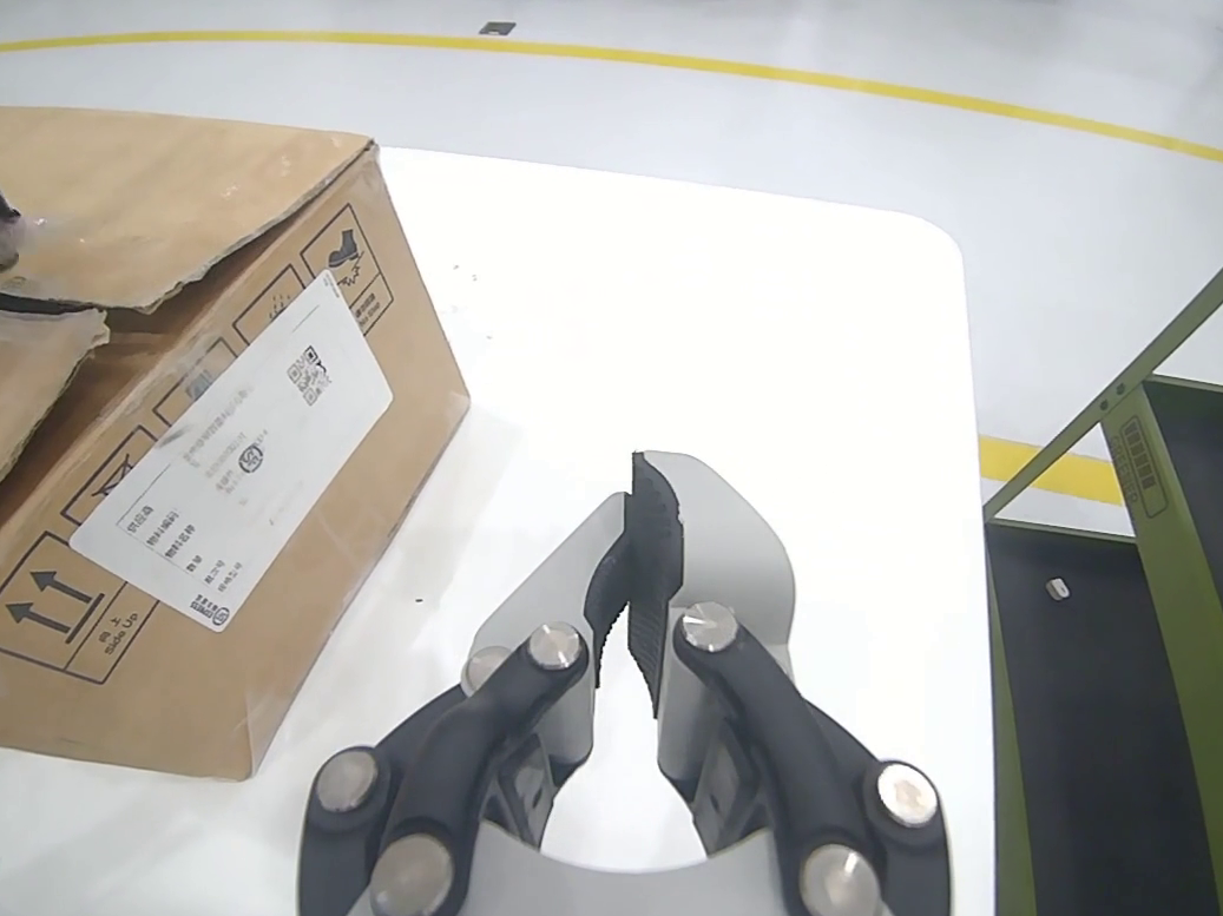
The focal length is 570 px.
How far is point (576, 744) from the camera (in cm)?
8.6
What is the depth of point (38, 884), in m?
0.228
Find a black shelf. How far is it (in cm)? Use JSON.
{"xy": [1204, 628], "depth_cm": 43.5}
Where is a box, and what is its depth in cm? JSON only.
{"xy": [201, 394], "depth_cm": 18.2}
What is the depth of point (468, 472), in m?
0.334
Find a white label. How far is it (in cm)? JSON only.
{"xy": [238, 449], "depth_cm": 20.1}
